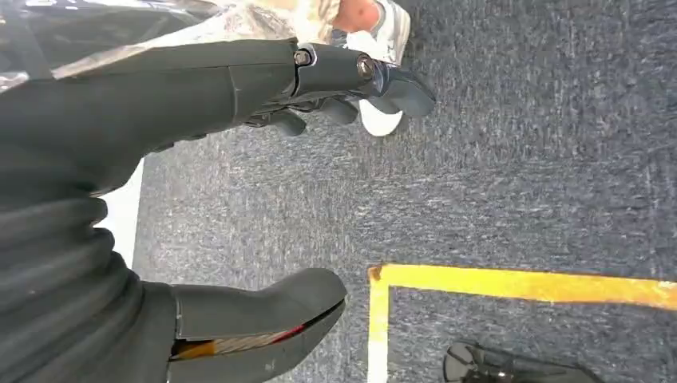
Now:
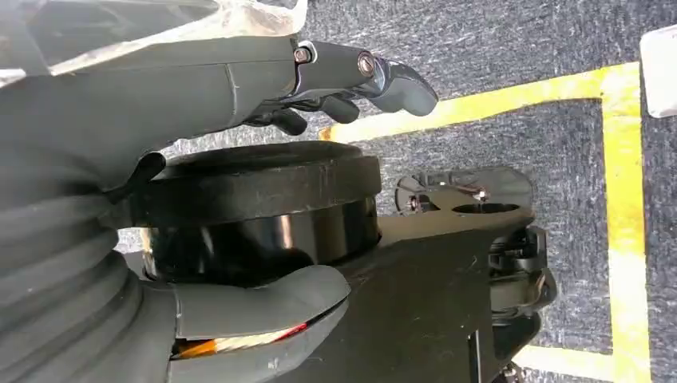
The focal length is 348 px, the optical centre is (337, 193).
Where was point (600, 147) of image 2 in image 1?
out of view
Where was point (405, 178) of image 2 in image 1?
[457, 344]
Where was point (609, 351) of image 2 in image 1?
out of view
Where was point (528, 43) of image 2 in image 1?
[617, 232]
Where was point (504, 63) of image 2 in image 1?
[585, 247]
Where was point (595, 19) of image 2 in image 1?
out of view
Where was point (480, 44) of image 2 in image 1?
[557, 219]
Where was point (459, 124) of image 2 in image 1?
[526, 300]
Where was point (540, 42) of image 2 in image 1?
[633, 235]
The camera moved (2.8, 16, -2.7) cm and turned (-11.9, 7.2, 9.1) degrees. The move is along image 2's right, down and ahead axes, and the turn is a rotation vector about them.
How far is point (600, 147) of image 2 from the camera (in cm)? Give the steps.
Same point in image 1: out of view, so can't triangulate
Depth ≈ 62.9 cm
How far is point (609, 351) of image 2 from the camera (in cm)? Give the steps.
Same point in image 1: out of view, so can't triangulate
Depth ≈ 64.8 cm
